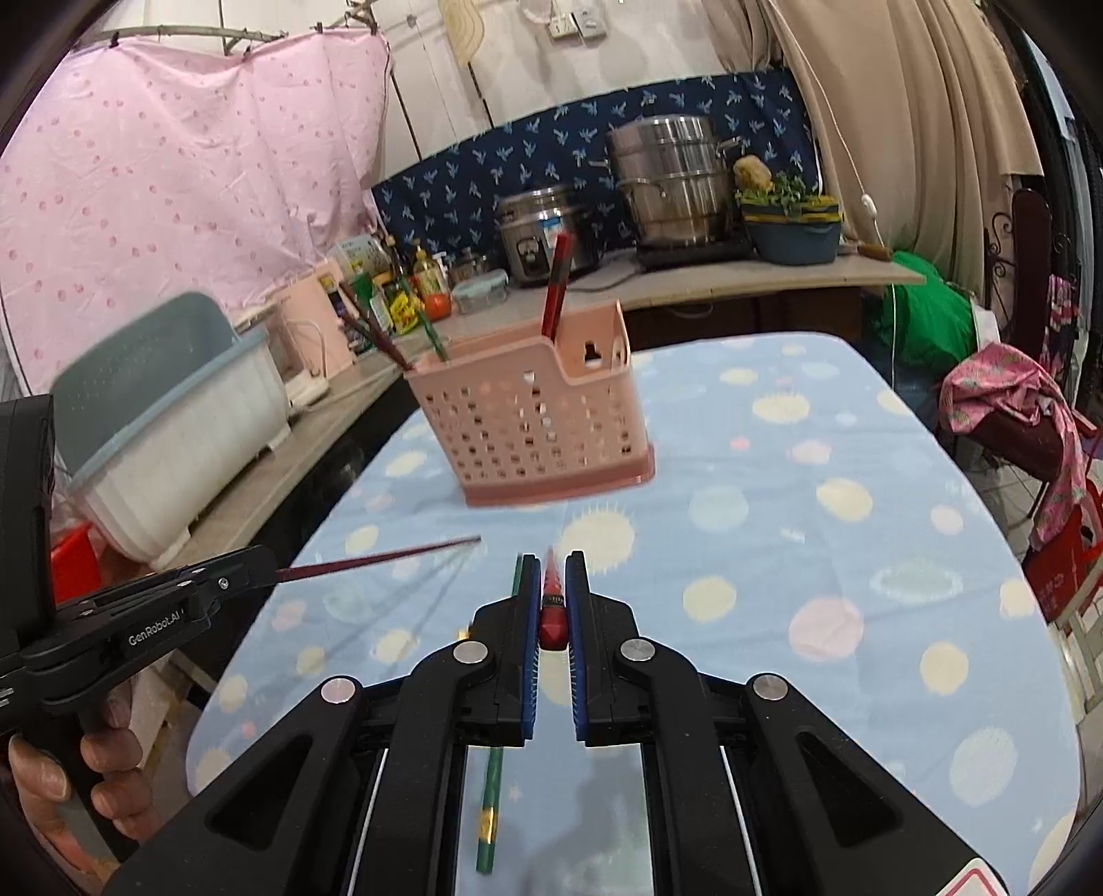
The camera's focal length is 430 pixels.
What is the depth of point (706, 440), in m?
0.387
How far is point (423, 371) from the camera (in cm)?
33.9
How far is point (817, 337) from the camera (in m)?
0.510
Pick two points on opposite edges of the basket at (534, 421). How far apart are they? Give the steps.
Actual size ≈ 15.9 cm
Edge pixels: (510, 328), (549, 499)
Size in the image = √((549 - 510)² + (499 - 328)²) = 175 px
